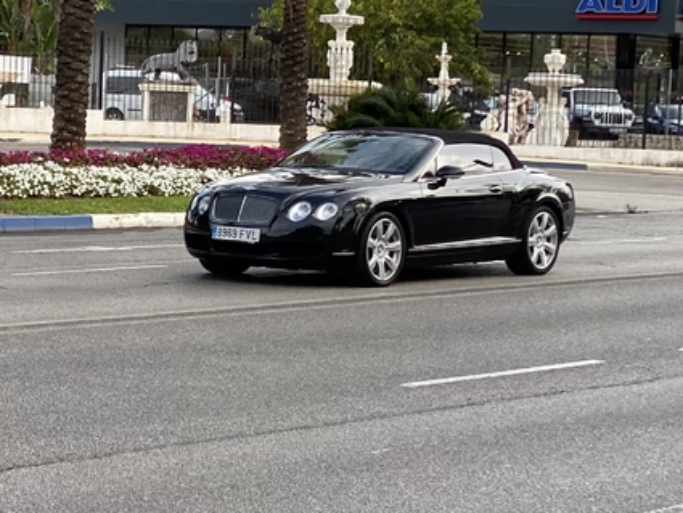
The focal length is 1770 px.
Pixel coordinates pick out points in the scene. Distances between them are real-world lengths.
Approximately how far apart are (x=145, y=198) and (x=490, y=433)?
625 inches

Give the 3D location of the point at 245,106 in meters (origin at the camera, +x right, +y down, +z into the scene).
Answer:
(-2.73, -4.23, 50.02)

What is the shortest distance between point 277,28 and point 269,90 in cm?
1824

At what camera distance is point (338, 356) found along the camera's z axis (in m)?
11.3

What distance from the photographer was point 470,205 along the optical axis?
1625 cm

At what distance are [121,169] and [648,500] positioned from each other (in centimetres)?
1824

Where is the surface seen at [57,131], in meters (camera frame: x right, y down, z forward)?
(-4.20, -1.85, 26.22)

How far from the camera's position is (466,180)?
644 inches

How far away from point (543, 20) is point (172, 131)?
25.8 meters

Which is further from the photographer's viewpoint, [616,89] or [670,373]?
[616,89]

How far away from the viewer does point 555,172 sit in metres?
40.5

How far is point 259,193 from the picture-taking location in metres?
15.1

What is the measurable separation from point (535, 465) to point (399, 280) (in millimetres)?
8132

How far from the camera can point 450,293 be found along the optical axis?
50.2 feet

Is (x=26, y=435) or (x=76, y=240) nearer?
(x=26, y=435)

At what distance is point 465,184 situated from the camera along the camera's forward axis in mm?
16314

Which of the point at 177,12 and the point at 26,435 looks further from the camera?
the point at 177,12

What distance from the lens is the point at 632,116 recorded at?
4744cm

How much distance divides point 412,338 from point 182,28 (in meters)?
64.9

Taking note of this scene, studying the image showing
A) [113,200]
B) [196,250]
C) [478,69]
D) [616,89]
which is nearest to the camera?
[196,250]

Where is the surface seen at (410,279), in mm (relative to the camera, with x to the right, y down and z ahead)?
(644, 210, 16482)

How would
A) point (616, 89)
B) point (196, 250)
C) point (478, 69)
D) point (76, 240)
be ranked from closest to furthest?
1. point (196, 250)
2. point (76, 240)
3. point (616, 89)
4. point (478, 69)

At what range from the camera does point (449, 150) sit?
16.5 metres
